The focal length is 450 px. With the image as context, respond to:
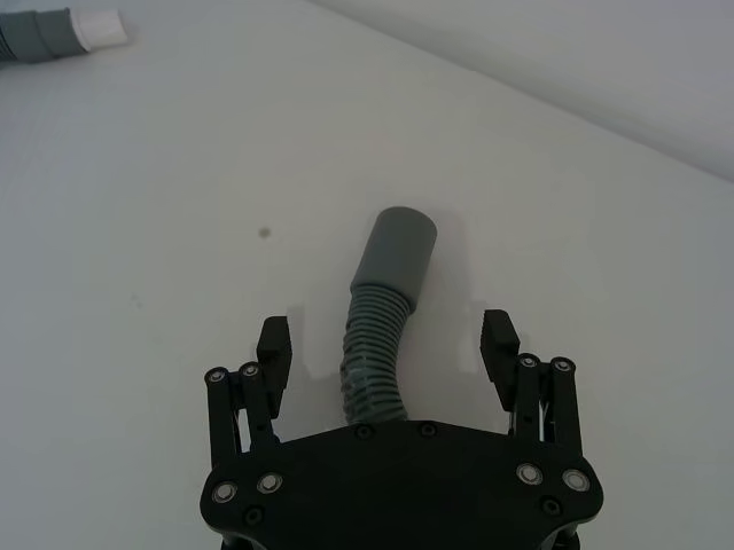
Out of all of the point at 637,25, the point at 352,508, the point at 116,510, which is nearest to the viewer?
the point at 352,508

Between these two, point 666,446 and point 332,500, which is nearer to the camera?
point 332,500

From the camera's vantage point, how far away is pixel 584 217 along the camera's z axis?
211mm

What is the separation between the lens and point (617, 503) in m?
0.15

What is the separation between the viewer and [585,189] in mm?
220

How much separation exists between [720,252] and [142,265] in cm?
25.9

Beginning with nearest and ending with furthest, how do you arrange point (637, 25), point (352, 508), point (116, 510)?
point (352, 508)
point (116, 510)
point (637, 25)

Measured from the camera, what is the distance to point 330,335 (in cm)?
18.6

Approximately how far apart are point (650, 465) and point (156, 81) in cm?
31.6

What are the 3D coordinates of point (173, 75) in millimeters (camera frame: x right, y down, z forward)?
(-118, -124, 276)

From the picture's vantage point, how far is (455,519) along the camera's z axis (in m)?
0.10

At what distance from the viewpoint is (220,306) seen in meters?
0.20

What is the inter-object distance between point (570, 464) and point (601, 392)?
0.08m

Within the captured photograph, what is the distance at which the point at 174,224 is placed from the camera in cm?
21.8

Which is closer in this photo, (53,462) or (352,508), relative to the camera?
(352,508)

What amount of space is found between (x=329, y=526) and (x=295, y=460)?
0.02 m

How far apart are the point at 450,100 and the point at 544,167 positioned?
0.07 meters

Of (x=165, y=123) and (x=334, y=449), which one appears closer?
(x=334, y=449)

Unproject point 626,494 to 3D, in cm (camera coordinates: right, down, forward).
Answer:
(9.1, 7.6, 15.5)

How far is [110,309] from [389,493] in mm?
156

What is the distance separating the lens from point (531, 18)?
0.861ft

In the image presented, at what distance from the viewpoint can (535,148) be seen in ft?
0.78

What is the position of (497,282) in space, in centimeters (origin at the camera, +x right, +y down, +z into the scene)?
(5.7, 0.3, 19.6)
